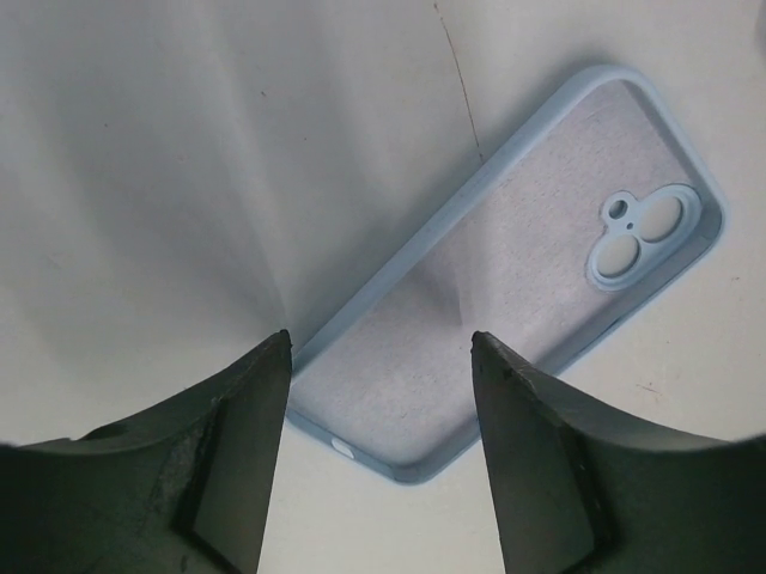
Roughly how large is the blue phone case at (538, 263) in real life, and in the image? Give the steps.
Physical span ≈ 15.9 cm
Endpoints: (346, 456), (676, 126)
Span in pixels = √((676 - 346)² + (456 - 126)²) = 467 px
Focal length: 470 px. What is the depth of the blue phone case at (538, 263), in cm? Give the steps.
Distance = focal length · physical span / span in pixels = 470 · 15.9 / 467 = 16.0 cm
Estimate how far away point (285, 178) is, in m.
0.130
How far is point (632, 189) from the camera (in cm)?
14.6
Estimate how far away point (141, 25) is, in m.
0.108
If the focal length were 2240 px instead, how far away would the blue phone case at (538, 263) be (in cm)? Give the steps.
Distance = focal length · physical span / span in pixels = 2240 · 15.9 / 467 = 76.3 cm
